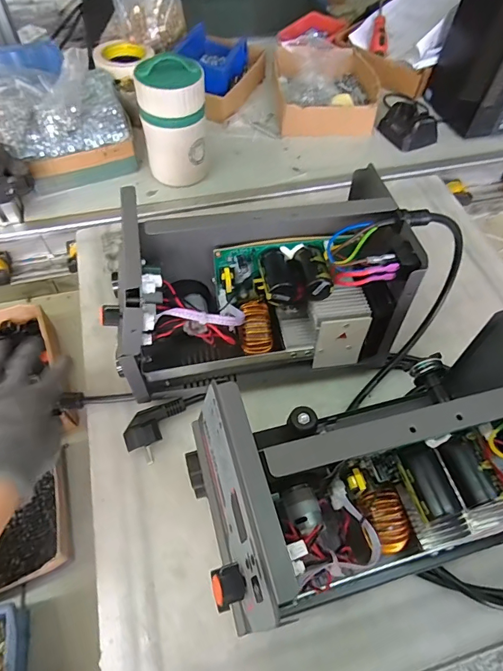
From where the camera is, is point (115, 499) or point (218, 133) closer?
point (115, 499)

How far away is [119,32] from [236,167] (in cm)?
38.5

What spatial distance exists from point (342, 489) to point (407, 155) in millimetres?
665

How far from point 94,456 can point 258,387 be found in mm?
194

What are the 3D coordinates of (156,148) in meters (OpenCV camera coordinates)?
(-0.144, -0.282, 0.637)

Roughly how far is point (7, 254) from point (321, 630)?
25.02 inches

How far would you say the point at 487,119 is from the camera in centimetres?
75.0

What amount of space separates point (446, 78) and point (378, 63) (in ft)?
0.449

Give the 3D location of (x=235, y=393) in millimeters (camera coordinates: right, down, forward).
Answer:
(-11, 40, 290)

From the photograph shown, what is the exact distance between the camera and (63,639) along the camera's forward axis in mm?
425

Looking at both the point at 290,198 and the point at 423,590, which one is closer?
the point at 423,590

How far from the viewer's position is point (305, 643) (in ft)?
1.179

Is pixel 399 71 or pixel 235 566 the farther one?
pixel 399 71

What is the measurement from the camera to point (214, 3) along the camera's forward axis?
115.8 cm

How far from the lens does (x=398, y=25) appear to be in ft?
3.029

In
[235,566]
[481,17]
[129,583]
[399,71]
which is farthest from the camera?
[399,71]

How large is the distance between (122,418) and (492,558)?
39.5 cm

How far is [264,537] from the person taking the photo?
24.3cm

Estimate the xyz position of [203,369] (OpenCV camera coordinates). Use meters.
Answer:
(-0.051, 0.036, 0.445)

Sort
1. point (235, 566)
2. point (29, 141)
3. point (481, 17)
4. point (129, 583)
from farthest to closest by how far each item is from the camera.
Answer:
point (481, 17)
point (29, 141)
point (129, 583)
point (235, 566)

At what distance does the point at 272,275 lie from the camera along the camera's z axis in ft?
1.323

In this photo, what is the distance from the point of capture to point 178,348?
49.1cm

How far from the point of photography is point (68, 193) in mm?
670
